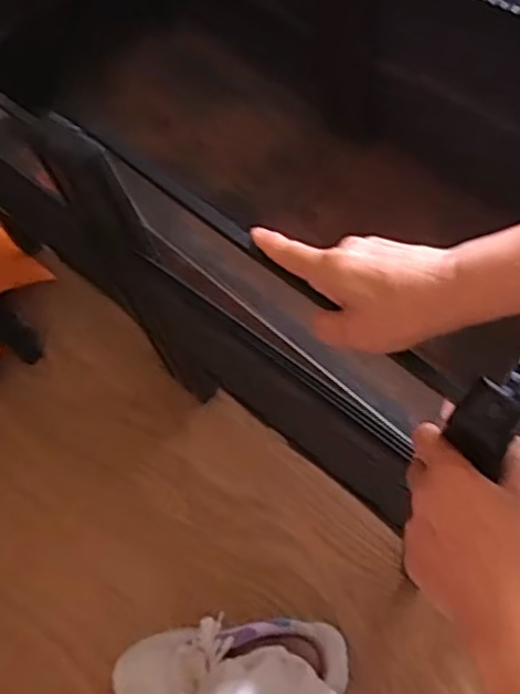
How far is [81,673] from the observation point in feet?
2.911

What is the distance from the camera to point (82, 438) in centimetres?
100.6

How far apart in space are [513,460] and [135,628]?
62.2 centimetres

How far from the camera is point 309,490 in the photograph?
0.944 metres

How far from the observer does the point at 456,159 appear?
2.638ft

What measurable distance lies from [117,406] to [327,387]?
1.696ft

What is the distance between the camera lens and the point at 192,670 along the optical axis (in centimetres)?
78.6

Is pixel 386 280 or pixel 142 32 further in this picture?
pixel 142 32

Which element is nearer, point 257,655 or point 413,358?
point 413,358

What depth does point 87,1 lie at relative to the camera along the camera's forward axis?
35.54 inches

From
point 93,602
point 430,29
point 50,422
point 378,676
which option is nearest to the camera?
point 430,29

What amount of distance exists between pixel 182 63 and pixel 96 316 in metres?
0.417

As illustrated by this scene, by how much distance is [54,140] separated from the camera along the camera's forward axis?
57.7cm

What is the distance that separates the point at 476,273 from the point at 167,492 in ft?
2.230

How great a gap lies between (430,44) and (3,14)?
575 mm

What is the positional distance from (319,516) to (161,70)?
2.136ft

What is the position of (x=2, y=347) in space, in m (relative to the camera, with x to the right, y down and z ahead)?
(-0.373, -0.008, 1.080)

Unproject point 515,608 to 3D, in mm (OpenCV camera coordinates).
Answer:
(126, 125, 348)

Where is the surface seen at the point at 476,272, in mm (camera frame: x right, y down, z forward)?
(122, -42, 374)

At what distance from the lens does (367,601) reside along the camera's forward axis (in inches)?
34.49

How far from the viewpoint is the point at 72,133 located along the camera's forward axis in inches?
22.63

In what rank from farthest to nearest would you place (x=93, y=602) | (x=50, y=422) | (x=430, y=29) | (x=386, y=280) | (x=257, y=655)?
(x=50, y=422)
(x=93, y=602)
(x=257, y=655)
(x=430, y=29)
(x=386, y=280)

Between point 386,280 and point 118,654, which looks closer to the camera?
point 386,280
